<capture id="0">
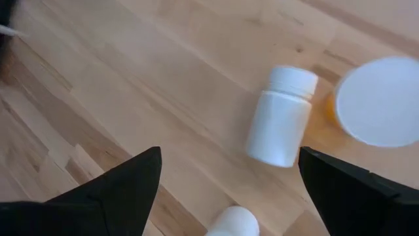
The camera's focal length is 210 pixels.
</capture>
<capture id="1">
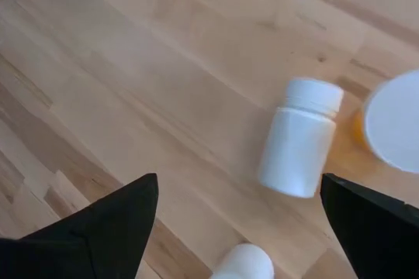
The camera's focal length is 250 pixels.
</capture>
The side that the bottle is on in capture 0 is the right.
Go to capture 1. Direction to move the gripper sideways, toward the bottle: right.
